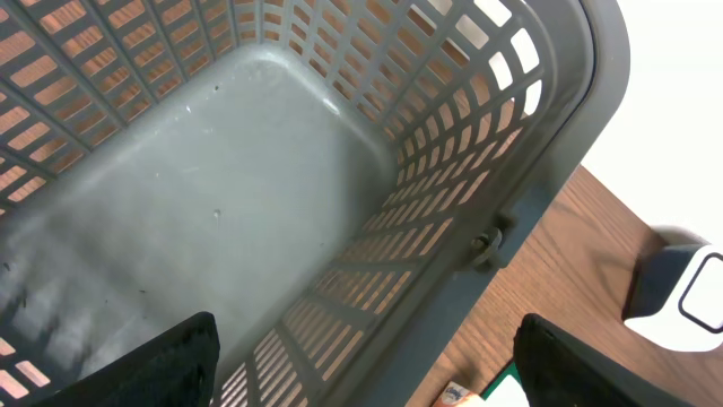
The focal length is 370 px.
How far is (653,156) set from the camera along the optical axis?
1.476 ft

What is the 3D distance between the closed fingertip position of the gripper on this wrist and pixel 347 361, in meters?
0.042

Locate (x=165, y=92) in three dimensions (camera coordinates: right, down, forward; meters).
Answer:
(-0.192, -0.108, 0.350)

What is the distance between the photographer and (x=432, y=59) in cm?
29.6

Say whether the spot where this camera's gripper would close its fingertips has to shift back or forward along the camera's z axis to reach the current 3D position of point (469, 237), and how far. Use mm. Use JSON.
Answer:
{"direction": "forward", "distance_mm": 45}

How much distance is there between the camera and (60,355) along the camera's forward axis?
29.4 cm

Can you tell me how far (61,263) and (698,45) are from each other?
60.9 centimetres

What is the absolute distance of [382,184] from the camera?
1.357 ft

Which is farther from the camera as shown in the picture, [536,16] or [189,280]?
[189,280]

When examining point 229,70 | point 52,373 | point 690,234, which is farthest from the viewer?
point 690,234

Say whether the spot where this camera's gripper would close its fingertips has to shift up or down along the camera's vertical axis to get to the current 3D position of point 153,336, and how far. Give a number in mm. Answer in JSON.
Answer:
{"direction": "down", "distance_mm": 81}

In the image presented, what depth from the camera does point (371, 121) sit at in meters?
0.408

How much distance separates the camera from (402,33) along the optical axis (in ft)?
1.008

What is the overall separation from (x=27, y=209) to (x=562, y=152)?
0.399 m

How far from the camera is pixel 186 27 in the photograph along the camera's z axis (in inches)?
12.56

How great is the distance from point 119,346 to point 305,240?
0.183 m

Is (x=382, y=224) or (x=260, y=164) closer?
(x=382, y=224)

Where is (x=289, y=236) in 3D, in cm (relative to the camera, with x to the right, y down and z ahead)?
(-7.6, 3.3, 37.3)

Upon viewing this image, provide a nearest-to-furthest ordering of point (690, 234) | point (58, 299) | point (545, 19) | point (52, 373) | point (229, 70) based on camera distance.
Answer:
point (545, 19)
point (52, 373)
point (58, 299)
point (229, 70)
point (690, 234)

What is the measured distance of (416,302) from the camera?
0.437 feet

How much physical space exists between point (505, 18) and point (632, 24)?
228 millimetres

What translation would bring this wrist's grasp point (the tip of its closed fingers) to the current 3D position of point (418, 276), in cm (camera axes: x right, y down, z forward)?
(2.2, -0.6, 4.6)

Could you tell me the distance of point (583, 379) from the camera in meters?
0.068

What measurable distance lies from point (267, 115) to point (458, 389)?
1.176 ft

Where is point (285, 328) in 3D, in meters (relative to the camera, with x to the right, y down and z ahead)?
(-0.066, 0.103, 0.304)

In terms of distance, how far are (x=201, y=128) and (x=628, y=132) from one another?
19.56 inches

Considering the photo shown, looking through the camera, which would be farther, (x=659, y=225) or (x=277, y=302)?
(x=659, y=225)
